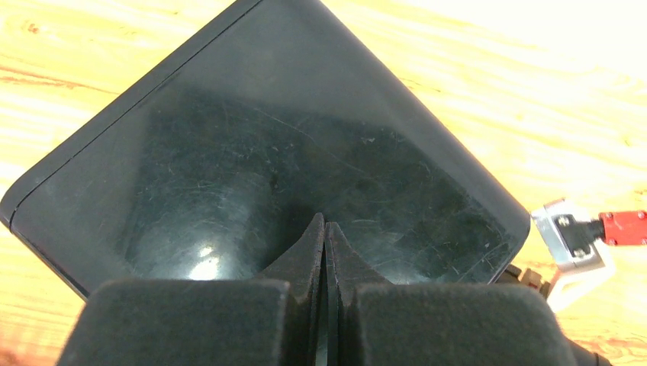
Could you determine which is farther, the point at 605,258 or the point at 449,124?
the point at 449,124

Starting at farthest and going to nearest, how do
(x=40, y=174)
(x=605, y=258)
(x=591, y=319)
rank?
(x=591, y=319), (x=605, y=258), (x=40, y=174)

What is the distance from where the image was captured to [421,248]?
0.160 metres

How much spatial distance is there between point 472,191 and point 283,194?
96 millimetres

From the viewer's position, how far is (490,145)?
0.378 m

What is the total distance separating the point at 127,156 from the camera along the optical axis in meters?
0.152

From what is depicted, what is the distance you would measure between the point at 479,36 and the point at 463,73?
5.4cm

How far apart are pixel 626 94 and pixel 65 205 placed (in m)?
0.579

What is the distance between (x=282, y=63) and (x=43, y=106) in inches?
11.44

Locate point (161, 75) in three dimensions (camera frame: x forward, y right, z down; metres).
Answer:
(0.158, -0.081, -0.054)

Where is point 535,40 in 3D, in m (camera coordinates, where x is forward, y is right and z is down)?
(0.403, 0.255, -0.181)

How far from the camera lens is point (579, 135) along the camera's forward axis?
39.8cm

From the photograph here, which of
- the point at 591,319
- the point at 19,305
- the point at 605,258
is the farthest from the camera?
the point at 591,319

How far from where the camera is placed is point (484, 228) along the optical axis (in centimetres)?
16.5

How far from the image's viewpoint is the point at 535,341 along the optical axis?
31mm

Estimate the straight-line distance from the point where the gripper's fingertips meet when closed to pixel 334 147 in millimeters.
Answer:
40

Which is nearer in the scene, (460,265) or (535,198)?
(460,265)

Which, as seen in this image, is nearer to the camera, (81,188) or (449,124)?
(81,188)

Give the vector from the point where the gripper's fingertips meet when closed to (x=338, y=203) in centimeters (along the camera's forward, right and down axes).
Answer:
(0.9, 0.5, -1.1)

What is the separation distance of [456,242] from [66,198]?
184 millimetres

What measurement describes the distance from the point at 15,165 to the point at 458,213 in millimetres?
384

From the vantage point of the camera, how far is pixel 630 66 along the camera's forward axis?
1.377 ft

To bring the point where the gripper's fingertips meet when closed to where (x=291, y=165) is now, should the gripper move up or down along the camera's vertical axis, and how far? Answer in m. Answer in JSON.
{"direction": "up", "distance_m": 0.028}

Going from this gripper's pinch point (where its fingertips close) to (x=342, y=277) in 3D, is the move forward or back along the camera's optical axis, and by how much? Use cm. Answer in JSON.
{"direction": "back", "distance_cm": 6.5}

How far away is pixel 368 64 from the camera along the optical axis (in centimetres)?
17.3

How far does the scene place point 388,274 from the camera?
0.156 m

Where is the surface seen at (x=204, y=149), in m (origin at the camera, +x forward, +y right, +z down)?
(0.156, -0.059, -0.018)
